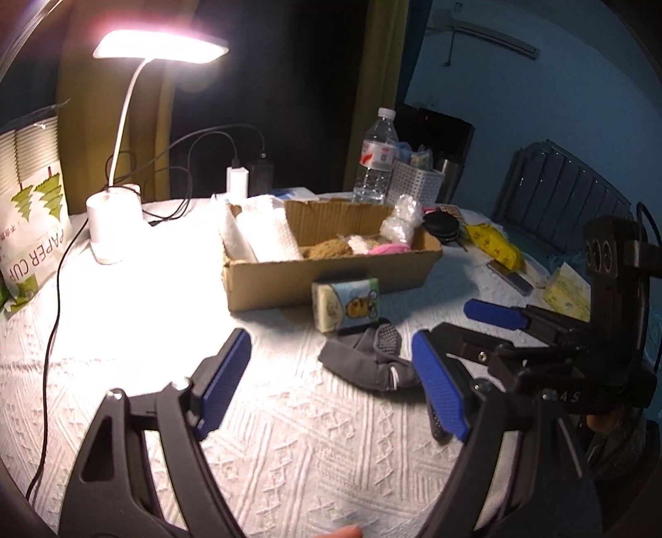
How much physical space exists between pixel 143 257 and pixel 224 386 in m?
0.29

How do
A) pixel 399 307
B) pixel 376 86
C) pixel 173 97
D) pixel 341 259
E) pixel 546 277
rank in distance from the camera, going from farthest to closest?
pixel 376 86, pixel 546 277, pixel 173 97, pixel 399 307, pixel 341 259

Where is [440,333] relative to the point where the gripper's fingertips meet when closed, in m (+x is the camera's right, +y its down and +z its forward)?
(0.071, 0.007, 0.016)

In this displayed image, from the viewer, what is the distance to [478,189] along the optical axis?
1.81 metres

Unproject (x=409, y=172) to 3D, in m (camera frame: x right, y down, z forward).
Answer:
(0.185, -0.218, 0.535)

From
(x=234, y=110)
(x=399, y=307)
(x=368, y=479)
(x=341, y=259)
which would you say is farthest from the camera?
(x=234, y=110)

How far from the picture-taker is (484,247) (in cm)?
47.0

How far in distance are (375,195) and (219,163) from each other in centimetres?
56.2

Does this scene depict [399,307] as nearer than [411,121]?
Yes

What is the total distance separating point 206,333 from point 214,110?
72.9 cm

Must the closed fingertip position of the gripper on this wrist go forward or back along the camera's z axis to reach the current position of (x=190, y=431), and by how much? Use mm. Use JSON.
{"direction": "back", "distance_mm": 77}

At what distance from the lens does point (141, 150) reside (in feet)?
1.30

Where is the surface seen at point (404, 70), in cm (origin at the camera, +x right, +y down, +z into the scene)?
(49.6, -129.1, 124.3)

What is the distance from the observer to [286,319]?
0.25 meters

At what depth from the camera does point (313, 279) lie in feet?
0.80

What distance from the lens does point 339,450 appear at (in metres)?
0.15

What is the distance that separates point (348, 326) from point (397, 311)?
7.9 centimetres

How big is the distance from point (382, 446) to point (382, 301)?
0.582 ft

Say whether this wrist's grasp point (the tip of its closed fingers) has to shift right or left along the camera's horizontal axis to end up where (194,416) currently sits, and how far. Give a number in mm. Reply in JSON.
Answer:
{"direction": "left", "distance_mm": 42}

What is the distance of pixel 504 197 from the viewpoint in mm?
1706

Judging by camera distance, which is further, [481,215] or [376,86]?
[376,86]

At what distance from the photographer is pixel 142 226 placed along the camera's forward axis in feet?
1.02

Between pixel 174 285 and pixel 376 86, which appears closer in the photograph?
pixel 174 285

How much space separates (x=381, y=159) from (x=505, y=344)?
408 mm

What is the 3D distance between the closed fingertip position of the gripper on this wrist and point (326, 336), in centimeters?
11.8

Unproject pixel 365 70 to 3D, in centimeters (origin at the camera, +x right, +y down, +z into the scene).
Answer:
(15.1, -80.9, 80.7)

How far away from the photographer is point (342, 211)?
36.2 cm
